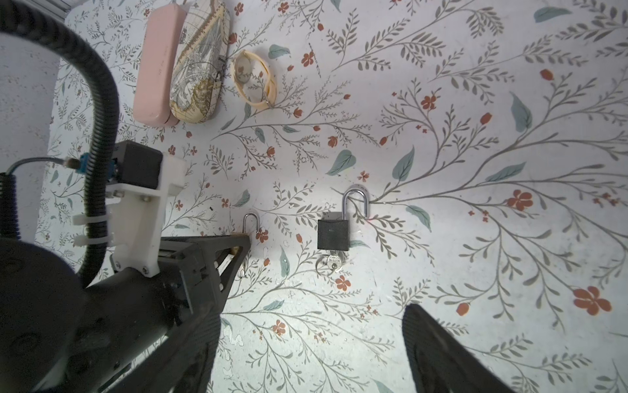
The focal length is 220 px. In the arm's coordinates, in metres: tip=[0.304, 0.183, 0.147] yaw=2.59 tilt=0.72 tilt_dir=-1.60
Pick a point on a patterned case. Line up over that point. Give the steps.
Patterned case: at (200, 68)
Going straight down, the gripper lands at: (363, 265)
Offset right in the image ≈ -0.188 m
Offset up in the image ≈ 0.220 m
Image right, in the arm's axes = (cos(yaw), sin(yaw)) = (cos(2.59), sin(2.59)) = (-0.852, 0.524)
Image up, in the arm's axes = (-sin(yaw), cos(yaw)) = (-0.524, -0.852)
Move = offset right × image right + offset up × image up = -0.188 × (-0.852, 0.524) + 0.220 × (-0.524, -0.852) = (0.045, -0.286) m
Goal = tip + move = (0.304, 0.183) + (0.045, -0.286) = (0.349, -0.103) m
Distance to move = √(0.045² + (-0.286)²) = 0.290 m
Lined up already (within 0.02 m)? 0.290 ≥ 0.02, so no
